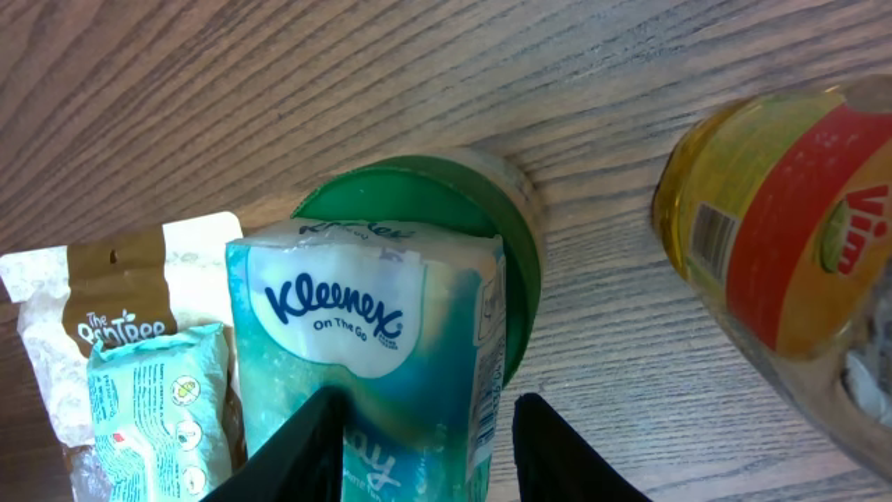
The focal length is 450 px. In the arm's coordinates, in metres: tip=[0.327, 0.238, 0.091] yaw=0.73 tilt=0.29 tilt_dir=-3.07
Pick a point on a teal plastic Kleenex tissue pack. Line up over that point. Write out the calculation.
Teal plastic Kleenex tissue pack: pixel (371, 314)
Going straight down, the gripper lands at: (441, 415)
Error right in the image ≈ -0.010 m
Error up in the image ≈ 0.026 m
Image right, in the arm's axes = (cos(yaw), sin(yaw)) = (cos(0.73), sin(0.73)) = (0.745, 0.667)
Image up, in the arm's axes = (-sin(yaw), cos(yaw)) = (-0.667, 0.745)
Move = error right * image right + error up * image up = -0.010 * (0.745, 0.667) + 0.026 * (-0.667, 0.745) = (-0.025, 0.013) m
New position = tip + move = (0.327, 0.238) + (-0.025, 0.013) = (0.302, 0.251) m
Distance to move = sqrt((-0.025)^2 + 0.013^2) = 0.028 m
Lined up before the move (within 0.02 m)? 0.028 >= 0.02, so no
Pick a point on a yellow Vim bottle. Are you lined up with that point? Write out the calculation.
Yellow Vim bottle: pixel (774, 222)
Going straight down, the gripper lands at: (441, 415)
Error right in the image ≈ 0.059 m
Error up in the image ≈ 0.042 m
Image right, in the arm's axes = (cos(yaw), sin(yaw)) = (cos(0.73), sin(0.73)) = (0.745, 0.667)
Image up, in the arm's axes = (-sin(yaw), cos(yaw)) = (-0.667, 0.745)
Move = error right * image right + error up * image up = 0.059 * (0.745, 0.667) + 0.042 * (-0.667, 0.745) = (0.016, 0.071) m
New position = tip + move = (0.327, 0.238) + (0.016, 0.071) = (0.343, 0.309) m
Distance to move = sqrt(0.016^2 + 0.071^2) = 0.073 m
Lined up (within 0.02 m)? 0.073 >= 0.02, so no
